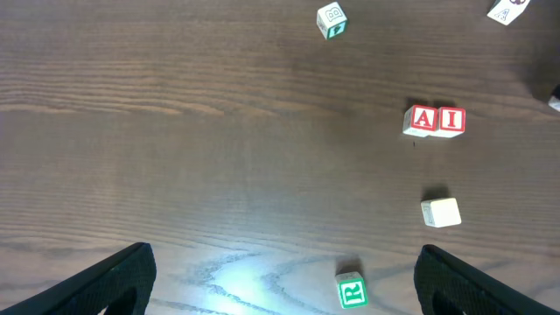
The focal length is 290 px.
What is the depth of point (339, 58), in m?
0.396
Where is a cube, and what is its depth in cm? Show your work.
Position in the image: (353, 293)
Edge pixels: (339, 292), (365, 287)
Size in the image = √((365 - 339)² + (292 - 287)²) = 26 px
Actual size ≈ 3.0 cm
Depth = focal length · actual size / size in the image = 290 · 3.0 / 26 = 33.5 cm
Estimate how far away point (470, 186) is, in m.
0.359
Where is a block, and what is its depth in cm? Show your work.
Position in the image: (440, 209)
Edge pixels: (438, 198), (443, 226)
Size in the image = √((443 - 438)² + (226 - 198)²) = 28 px
Actual size ≈ 3.2 cm
Depth = focal length · actual size / size in the image = 290 · 3.2 / 28 = 33.1 cm
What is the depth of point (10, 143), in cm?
40.6
